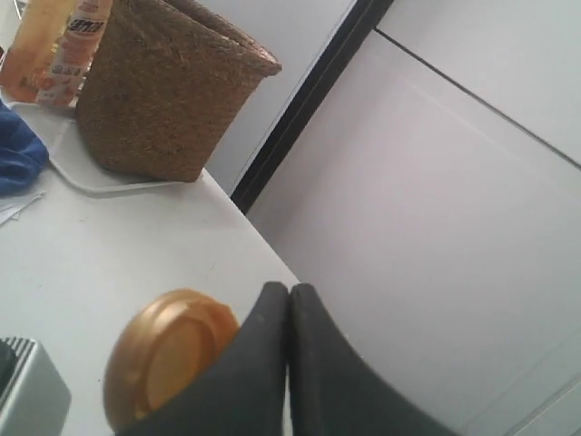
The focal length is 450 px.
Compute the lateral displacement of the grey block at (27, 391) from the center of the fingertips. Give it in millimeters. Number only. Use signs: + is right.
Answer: -72
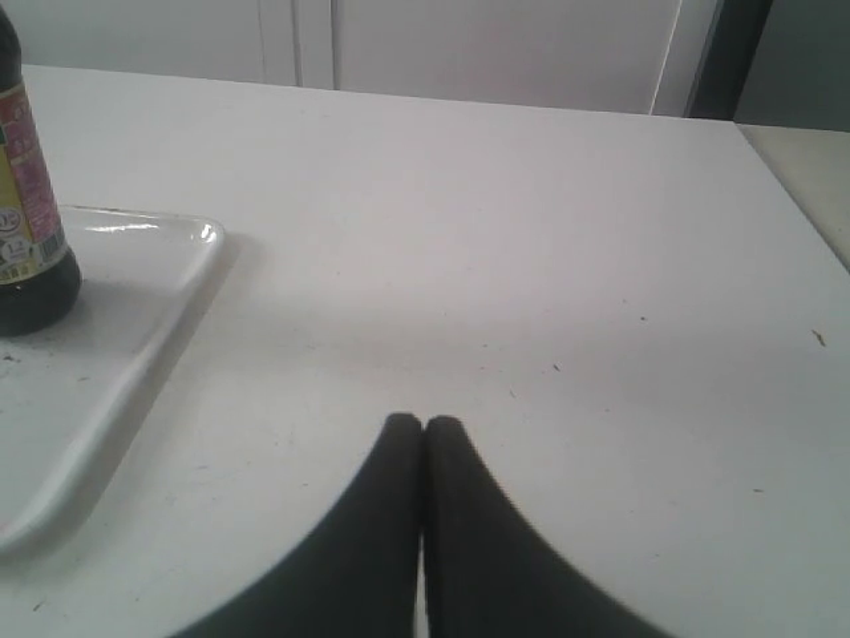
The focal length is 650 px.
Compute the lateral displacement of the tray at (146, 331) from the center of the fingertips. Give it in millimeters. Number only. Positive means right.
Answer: -151
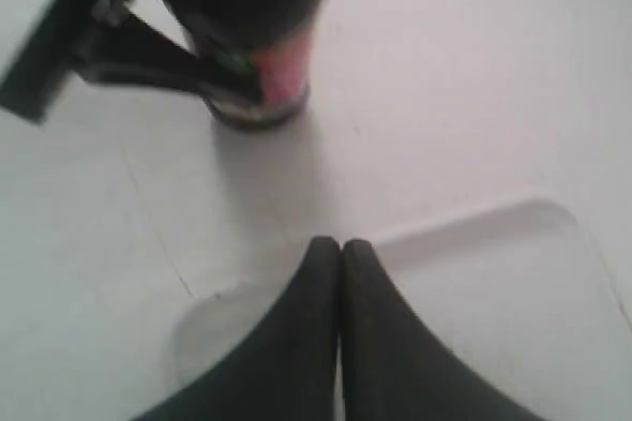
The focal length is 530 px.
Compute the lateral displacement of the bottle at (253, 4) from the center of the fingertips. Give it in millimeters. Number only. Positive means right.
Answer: -29
